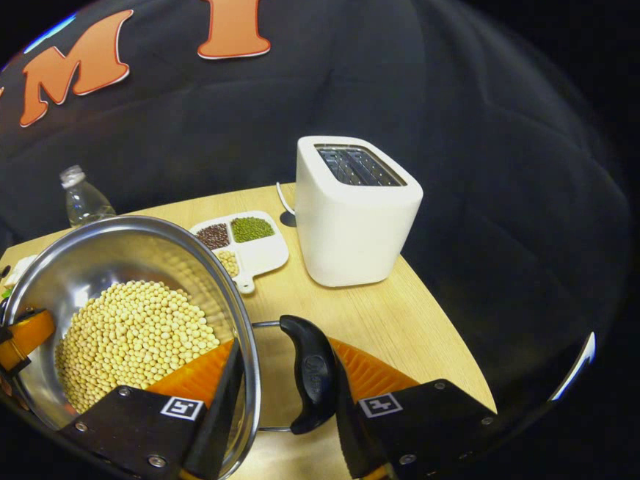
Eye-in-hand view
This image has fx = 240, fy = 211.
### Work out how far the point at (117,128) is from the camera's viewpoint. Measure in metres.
Around 0.30 m

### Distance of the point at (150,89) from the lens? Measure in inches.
Around 11 in

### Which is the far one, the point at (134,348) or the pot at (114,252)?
The pot at (114,252)

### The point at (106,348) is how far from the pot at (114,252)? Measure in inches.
Around 5 in

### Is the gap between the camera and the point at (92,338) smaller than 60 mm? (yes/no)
No

